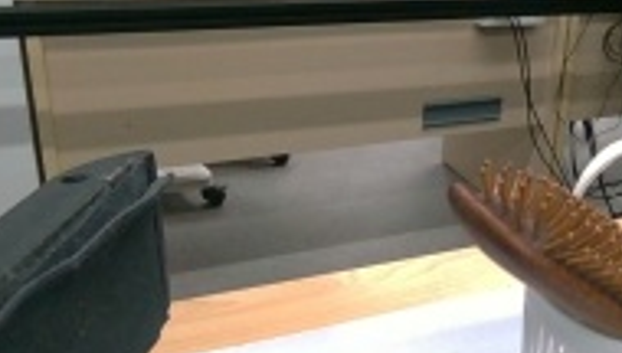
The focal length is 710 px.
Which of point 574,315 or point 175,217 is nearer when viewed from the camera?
point 574,315

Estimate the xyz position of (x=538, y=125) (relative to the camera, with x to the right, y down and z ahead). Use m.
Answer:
(0.576, -0.127, 1.731)

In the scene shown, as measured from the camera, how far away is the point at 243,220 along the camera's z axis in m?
1.99

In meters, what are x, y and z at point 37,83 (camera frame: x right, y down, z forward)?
(-0.497, -0.175, 1.396)

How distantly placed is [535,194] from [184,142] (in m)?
1.28

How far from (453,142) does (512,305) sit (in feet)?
5.83

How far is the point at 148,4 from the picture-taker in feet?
3.62

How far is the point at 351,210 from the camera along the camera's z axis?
2.02 m

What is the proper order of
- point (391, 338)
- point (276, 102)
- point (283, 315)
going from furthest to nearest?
point (276, 102)
point (283, 315)
point (391, 338)

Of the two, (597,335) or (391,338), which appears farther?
(391,338)

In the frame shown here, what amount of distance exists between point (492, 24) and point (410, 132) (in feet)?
1.04

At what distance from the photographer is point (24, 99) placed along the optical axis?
4.485 ft

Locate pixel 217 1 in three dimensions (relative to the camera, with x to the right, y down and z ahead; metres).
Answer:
(-0.141, -0.273, 1.124)

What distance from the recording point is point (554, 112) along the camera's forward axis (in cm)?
172.4

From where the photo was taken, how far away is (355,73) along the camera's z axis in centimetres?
155.9

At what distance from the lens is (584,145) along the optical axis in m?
1.88

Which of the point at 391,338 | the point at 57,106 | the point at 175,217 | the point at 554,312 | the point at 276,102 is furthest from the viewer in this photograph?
the point at 175,217

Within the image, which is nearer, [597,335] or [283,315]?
[597,335]

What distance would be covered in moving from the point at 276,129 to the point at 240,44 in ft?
0.69

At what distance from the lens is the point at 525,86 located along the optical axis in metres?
1.68

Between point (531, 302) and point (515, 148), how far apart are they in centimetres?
158.5

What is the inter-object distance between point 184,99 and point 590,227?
1266 millimetres

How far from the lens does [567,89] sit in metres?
1.73
